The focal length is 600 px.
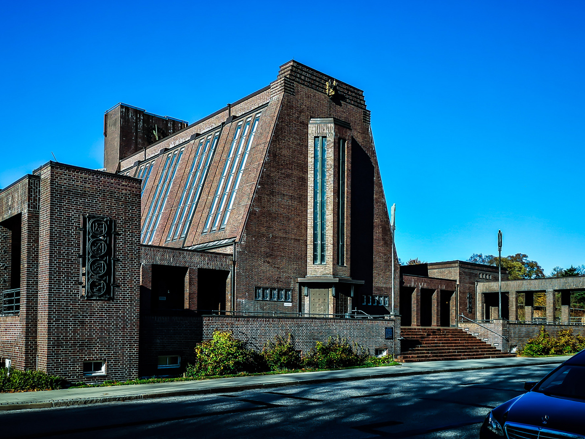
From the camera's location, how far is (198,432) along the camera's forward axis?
10.5 metres

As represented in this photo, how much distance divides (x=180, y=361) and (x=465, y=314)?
32.3m

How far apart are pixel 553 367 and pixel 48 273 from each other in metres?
22.0

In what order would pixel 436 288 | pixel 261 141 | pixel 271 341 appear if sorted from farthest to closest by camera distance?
1. pixel 436 288
2. pixel 261 141
3. pixel 271 341

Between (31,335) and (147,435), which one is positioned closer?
(147,435)

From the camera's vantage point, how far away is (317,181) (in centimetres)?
3596

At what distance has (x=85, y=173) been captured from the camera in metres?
19.0

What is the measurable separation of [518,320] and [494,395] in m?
35.3

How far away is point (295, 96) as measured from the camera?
36.3m

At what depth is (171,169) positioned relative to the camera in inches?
1784

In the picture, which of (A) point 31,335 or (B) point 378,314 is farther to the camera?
(B) point 378,314

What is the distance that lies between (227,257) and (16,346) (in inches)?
554

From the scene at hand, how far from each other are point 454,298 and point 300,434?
40395 mm

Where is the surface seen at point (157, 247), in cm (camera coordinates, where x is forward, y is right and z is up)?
(2927, -666, -138)

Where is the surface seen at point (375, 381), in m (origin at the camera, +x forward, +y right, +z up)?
(20.83, 2.88, -5.63)

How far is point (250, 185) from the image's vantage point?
112 ft

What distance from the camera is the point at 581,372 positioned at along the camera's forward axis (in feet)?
27.9

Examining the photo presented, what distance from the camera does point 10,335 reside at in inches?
760

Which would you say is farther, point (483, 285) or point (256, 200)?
point (483, 285)

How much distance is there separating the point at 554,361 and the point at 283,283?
14953 millimetres

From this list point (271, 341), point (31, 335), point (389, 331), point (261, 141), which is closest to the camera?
point (31, 335)

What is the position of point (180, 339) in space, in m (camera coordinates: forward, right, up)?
(22.10, -4.15, -4.43)

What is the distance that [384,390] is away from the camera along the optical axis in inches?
686
